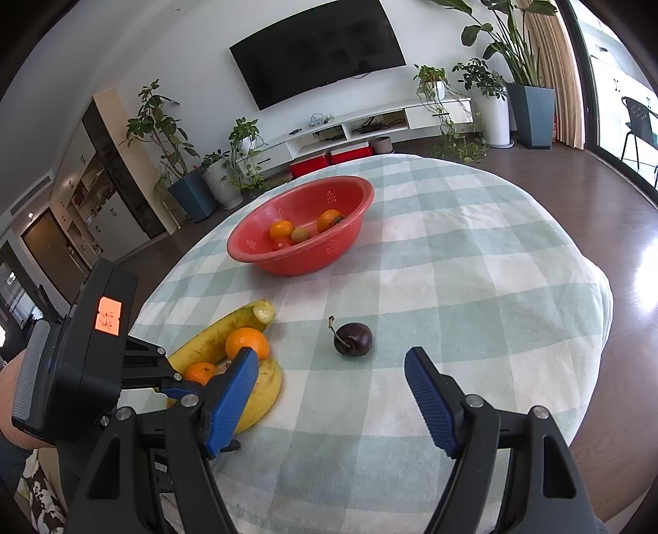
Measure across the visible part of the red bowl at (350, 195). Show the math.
Real span ≈ 15.9 cm
Edge pixels: (236, 260), (373, 197)
Apparent span = √((373 - 236)² + (260 - 197)²) = 151 px
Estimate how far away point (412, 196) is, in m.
0.34
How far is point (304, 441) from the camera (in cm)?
15.2
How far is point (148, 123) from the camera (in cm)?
144.6
